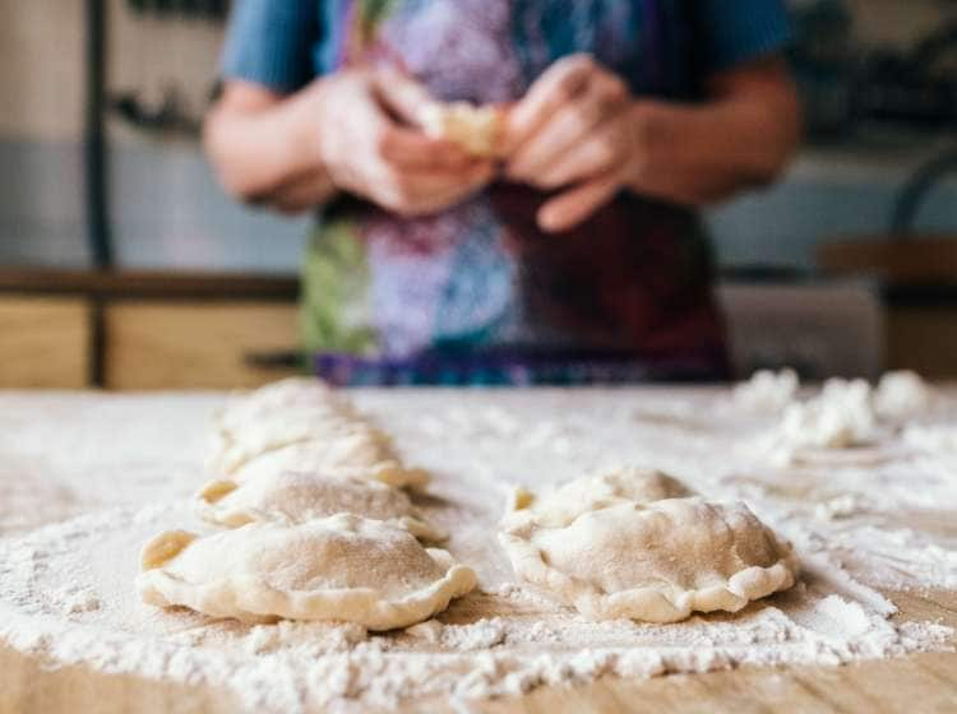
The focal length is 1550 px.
In camera coordinates, the raw dumpling at column 304, row 573 has a depth of 43.1 cm.
The spot at pixel column 675, row 568 is at a depth of 44.5 cm.
The distance between the lens and the spot at pixel column 355, row 601 is 42.0 cm.
The z-distance from the camera to the spot at pixel column 364, row 612 is 42.0 cm.
Measured point to point, the raw dumpling at column 304, row 573 and the spot at pixel column 305, row 492 are 5.1 cm apart.
